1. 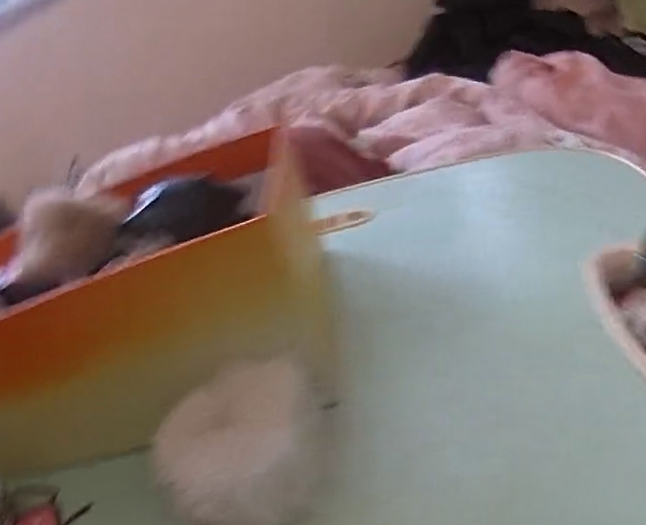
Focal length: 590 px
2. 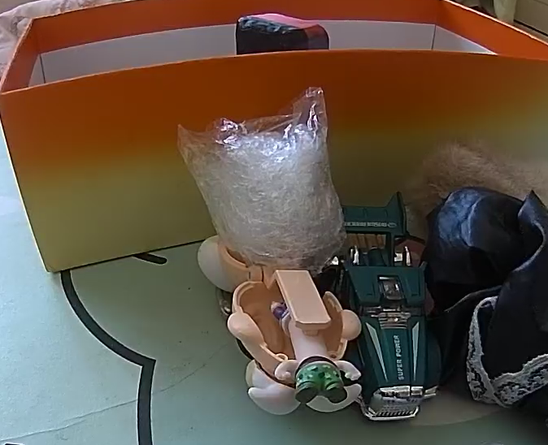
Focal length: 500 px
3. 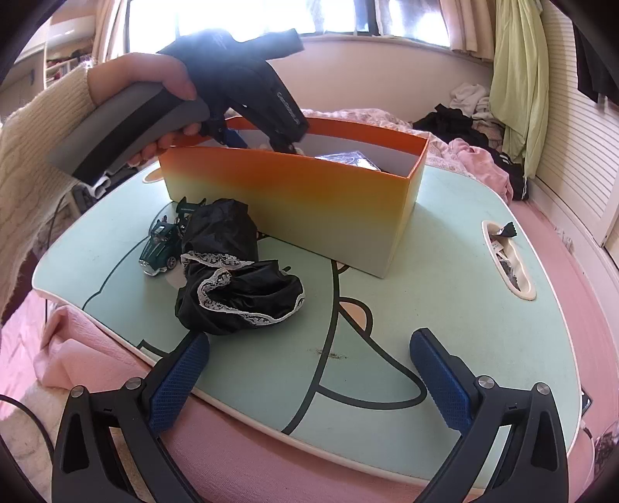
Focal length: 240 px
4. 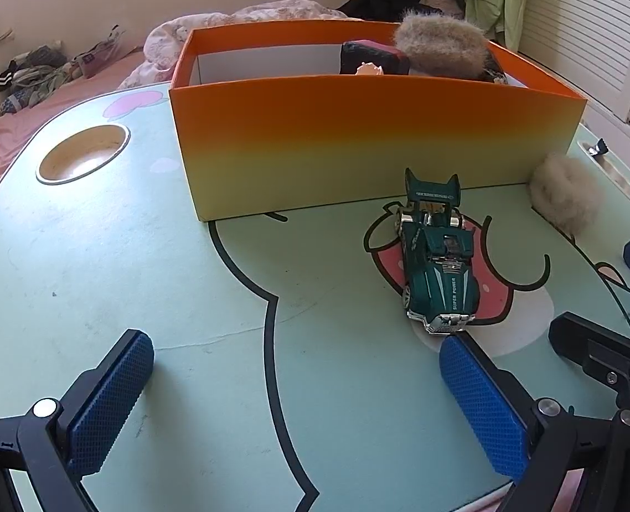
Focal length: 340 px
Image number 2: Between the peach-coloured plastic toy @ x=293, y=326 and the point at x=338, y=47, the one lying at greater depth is the point at x=338, y=47.
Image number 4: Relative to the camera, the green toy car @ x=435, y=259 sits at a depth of 118 mm.
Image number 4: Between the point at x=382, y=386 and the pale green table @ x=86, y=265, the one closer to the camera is the point at x=382, y=386.
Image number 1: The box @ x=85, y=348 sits 175 mm from the camera.
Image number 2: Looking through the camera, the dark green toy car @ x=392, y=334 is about 116 mm away.
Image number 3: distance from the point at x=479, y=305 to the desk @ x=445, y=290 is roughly 28 mm
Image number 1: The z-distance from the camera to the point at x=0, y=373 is 177 mm.
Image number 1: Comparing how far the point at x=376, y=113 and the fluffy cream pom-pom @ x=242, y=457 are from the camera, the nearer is the fluffy cream pom-pom @ x=242, y=457.
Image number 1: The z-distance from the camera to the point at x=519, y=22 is 1042 mm.
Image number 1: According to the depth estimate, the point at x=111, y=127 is 1376 mm from the camera.
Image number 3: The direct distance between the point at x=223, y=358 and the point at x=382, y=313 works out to 91 mm.
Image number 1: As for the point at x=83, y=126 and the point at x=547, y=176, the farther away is the point at x=83, y=126.
